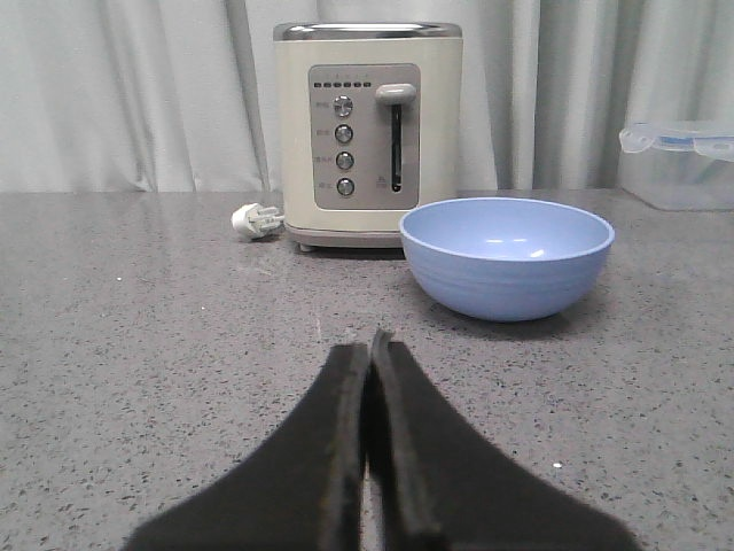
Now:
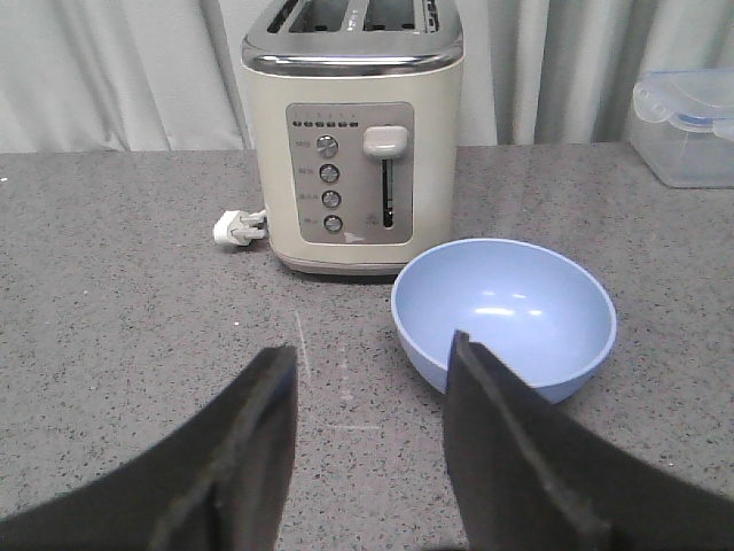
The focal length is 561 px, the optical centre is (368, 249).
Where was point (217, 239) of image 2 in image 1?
[235, 225]
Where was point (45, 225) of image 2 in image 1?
[72, 228]
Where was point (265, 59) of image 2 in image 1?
[293, 30]
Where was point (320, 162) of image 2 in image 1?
[336, 123]
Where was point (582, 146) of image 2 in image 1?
[578, 190]
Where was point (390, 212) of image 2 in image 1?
[398, 176]
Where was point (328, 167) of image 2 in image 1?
[343, 127]
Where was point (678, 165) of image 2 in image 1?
[667, 186]
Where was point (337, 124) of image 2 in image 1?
[353, 84]
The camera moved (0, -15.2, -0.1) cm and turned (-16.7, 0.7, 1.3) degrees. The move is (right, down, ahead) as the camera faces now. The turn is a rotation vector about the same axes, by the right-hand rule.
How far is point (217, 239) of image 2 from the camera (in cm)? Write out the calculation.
Match in image 1: (235, 225)
Lens distortion: small
Corrected for the turn = (235, 225) rotated by (16.7, -0.7, -1.3) degrees = (217, 57)
Parallax in y = 57 - 239 = -182 px
Pixels from centre = 57 - 249 = -192 px
Depth = (focal length * move down - pixels from centre * move ahead) / parallax = (561 * (-15.2) - (-192) * (-0.1)) / (-182) = (-8527.2 - 19.2) / (-182) = -8546.4 / (-182) = 47.0 cm
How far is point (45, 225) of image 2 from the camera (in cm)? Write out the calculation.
Match in image 1: (72, 228)
Lens distortion: small
Corrected for the turn = (72, 228) rotated by (16.7, -0.7, -1.3) degrees = (44, 64)
Parallax in y = 64 - 225 = -161 px
Pixels from centre = 64 - 249 = -185 px
Depth = (focal length * move down - pixels from centre * move ahead) / parallax = (561 * (-15.2) - (-185) * (-0.1)) / (-161) = (-8527.2 - 18.5) / (-161) = -8545.7 / (-161) = 53.1 cm
